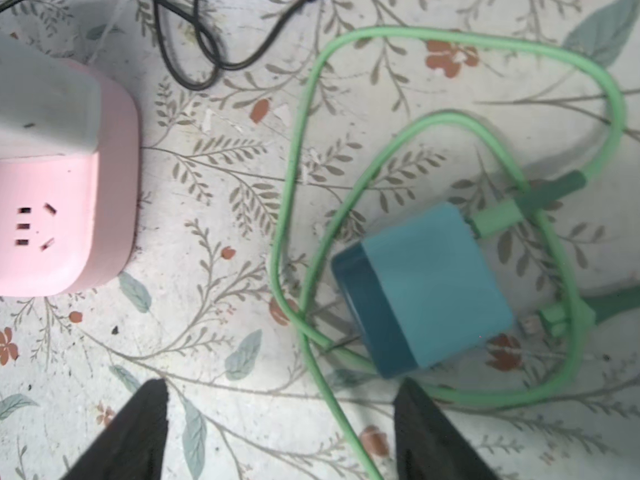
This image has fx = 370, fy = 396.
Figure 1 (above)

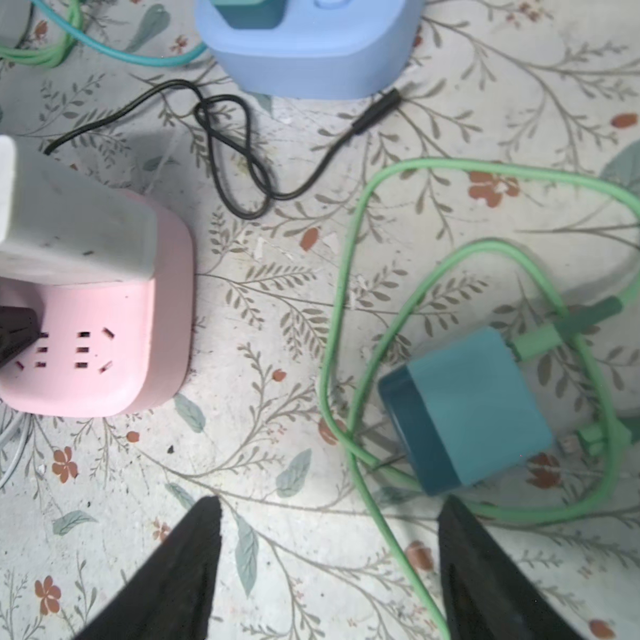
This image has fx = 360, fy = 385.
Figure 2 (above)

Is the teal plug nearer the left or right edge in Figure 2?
right
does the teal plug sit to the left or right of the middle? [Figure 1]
right
